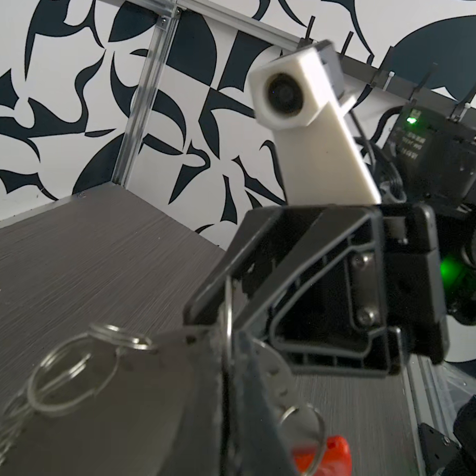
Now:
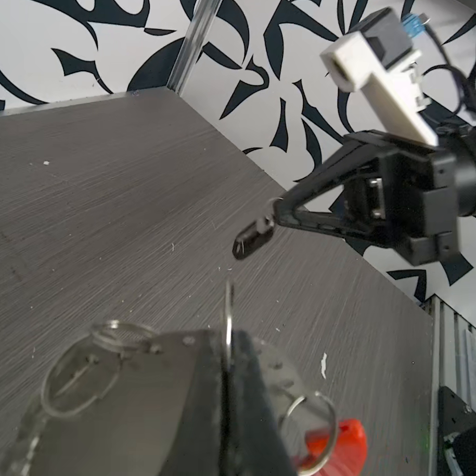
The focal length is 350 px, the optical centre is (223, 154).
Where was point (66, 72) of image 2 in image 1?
[8, 189]
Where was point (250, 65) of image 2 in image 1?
[190, 149]
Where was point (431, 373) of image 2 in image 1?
[409, 417]
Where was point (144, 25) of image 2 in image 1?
[84, 130]
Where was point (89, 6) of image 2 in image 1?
[29, 124]
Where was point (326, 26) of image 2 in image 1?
[252, 107]
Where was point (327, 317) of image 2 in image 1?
[305, 383]
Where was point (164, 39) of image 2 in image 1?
[105, 138]
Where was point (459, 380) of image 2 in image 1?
[433, 412]
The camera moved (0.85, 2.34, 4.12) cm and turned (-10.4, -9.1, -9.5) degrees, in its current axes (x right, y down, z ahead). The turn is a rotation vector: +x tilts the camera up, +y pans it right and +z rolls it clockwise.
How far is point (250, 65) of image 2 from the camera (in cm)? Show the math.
Match in image 1: (190, 149)
Lens distortion: small, but non-square pixels can throw off triangulation
Depth by eye ≈ 80.3 cm
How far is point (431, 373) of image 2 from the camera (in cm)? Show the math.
Match in image 1: (409, 417)
Lens distortion: small, but non-square pixels can throw off triangulation
Depth by eye ≈ 53.9 cm
